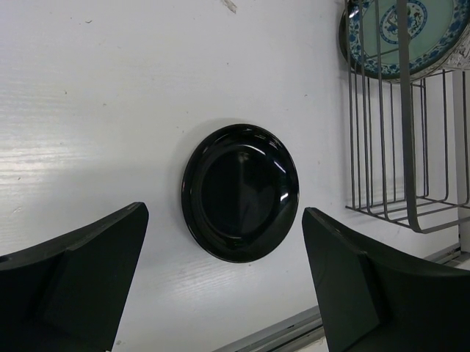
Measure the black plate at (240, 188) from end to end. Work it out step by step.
Physical span ~ 14.7 cm
Opposite edges: (240, 125), (240, 262)
Span in pixels = 262 - 125 = 137 px
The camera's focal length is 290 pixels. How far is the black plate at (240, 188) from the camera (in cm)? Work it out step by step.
Depth = focal length * physical span / span in pixels = 290 * 14.7 / 137 = 31.1 cm
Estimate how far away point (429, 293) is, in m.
0.052
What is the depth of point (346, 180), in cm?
42.5
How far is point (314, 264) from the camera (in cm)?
12.7
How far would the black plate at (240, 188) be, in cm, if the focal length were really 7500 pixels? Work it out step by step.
Depth = focal length * physical span / span in pixels = 7500 * 14.7 / 137 = 804.7 cm
